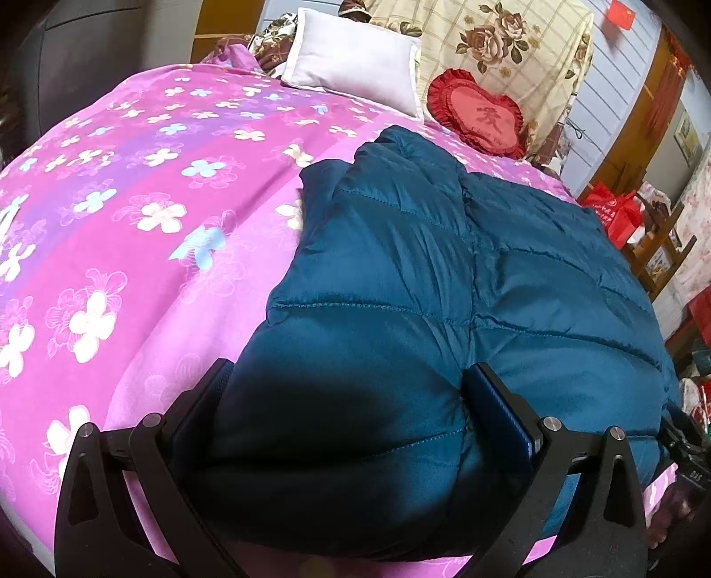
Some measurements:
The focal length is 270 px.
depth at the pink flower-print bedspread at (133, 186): 169 millimeters
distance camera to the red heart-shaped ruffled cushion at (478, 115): 785 millimeters
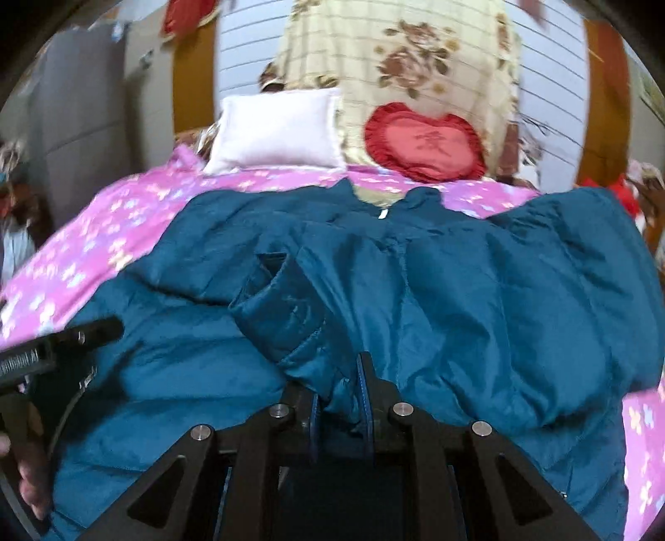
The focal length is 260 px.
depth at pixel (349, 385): 96 millimeters
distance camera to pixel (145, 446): 86 millimeters
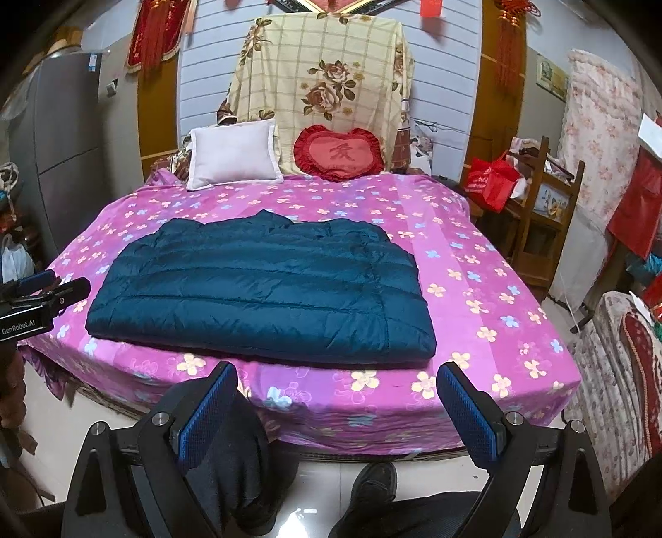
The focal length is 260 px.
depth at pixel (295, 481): 530 millimeters
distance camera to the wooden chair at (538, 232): 1032 millimeters
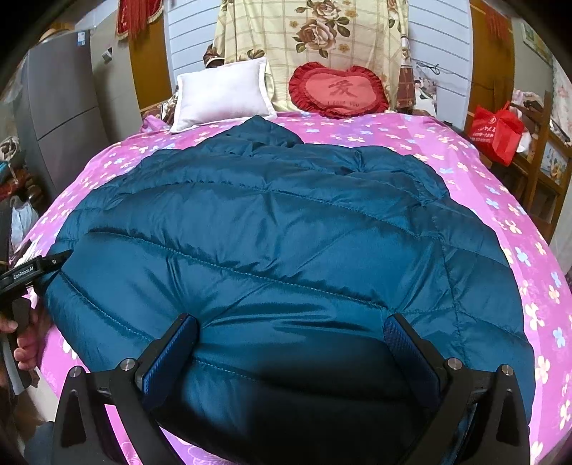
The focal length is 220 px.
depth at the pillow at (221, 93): 688 millimeters
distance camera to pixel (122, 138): 1287 millimeters
